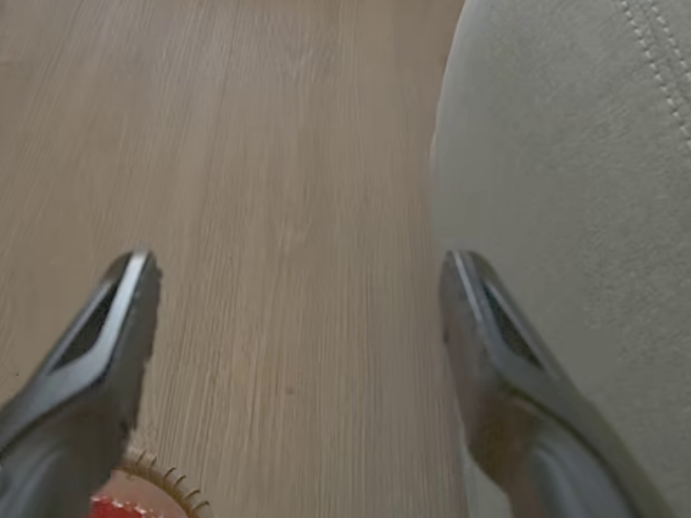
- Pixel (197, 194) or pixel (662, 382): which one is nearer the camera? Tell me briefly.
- Pixel (662, 382) sits closer.
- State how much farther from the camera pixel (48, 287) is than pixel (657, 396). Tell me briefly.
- 34.9 centimetres more distance.
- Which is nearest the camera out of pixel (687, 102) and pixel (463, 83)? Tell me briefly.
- It's pixel (687, 102).
